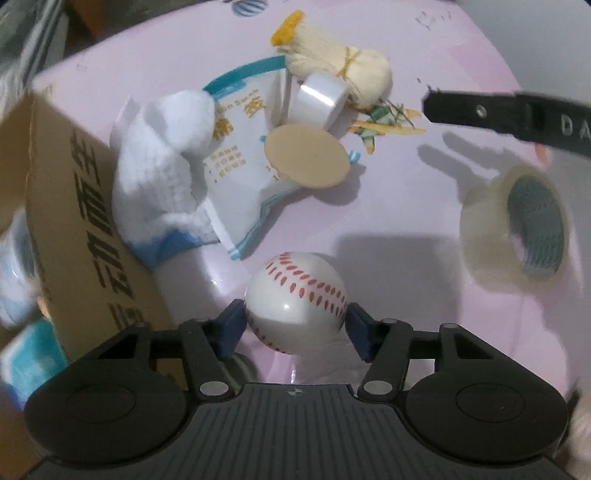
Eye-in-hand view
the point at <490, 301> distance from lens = 0.190 metres
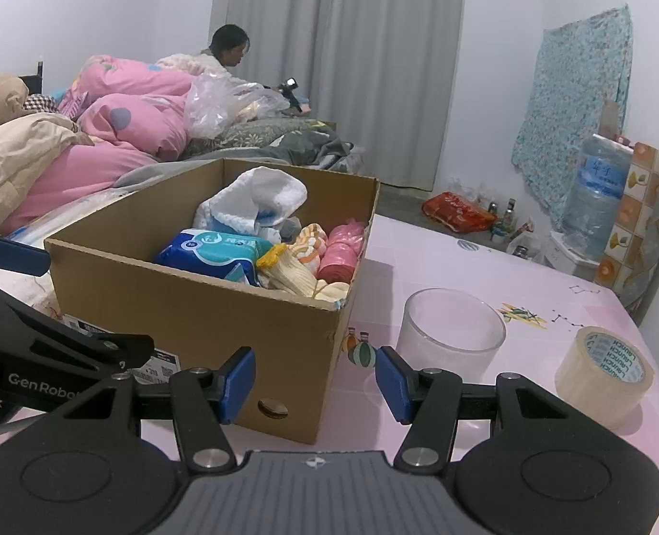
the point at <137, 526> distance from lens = 0.035 metres
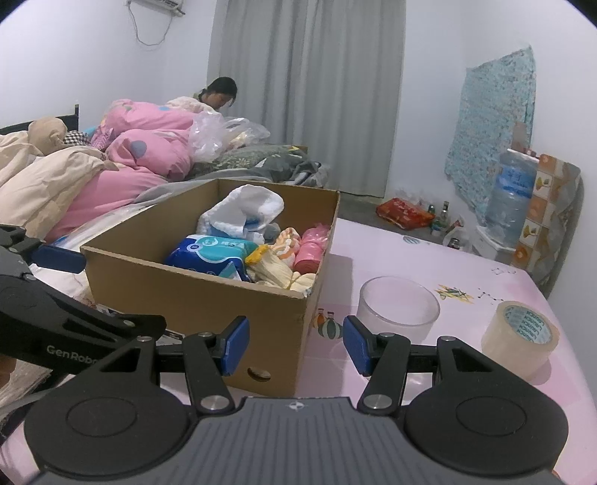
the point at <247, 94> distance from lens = 2.654 metres
